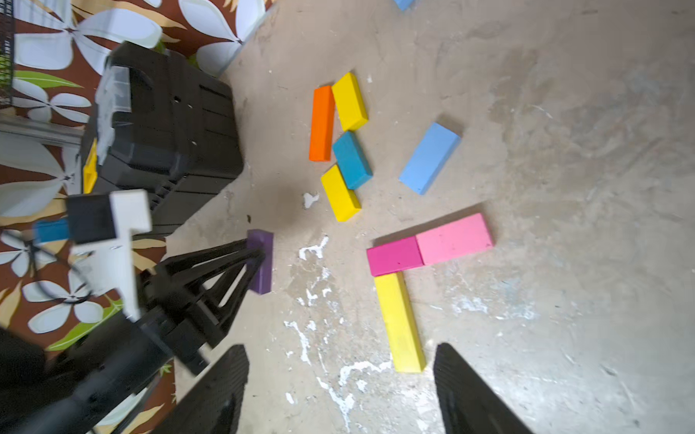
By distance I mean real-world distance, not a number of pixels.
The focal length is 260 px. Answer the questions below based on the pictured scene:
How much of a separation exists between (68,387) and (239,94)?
45.5 cm

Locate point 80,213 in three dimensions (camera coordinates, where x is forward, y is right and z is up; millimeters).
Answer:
(169, -182, 2)

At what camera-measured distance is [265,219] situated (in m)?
0.427

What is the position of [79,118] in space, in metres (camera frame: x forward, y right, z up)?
(0.594, -0.646, 0.221)

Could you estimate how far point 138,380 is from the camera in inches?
7.73

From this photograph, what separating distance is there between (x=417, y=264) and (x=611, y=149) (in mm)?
160

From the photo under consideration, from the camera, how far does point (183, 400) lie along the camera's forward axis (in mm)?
68

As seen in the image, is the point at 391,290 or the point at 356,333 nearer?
the point at 391,290

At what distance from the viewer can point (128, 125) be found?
1.109 feet

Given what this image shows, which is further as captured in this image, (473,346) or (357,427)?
(357,427)

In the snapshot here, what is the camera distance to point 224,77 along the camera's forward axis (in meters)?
0.522

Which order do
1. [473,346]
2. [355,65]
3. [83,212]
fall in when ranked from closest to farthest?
[83,212]
[473,346]
[355,65]

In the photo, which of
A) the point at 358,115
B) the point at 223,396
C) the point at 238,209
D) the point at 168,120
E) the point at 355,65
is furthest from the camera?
the point at 238,209

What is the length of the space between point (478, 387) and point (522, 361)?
18.9 centimetres

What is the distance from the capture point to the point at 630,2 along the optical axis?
184mm

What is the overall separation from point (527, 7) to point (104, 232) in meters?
0.368

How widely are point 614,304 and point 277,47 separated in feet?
1.627

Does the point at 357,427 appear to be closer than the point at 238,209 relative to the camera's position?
Yes

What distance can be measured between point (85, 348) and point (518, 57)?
40.6 centimetres

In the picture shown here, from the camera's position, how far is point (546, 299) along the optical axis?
209 mm

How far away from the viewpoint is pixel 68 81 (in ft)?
1.636

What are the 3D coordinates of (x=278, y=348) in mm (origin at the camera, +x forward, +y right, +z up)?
(402, -108, -189)

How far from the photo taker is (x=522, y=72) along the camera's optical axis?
0.220m
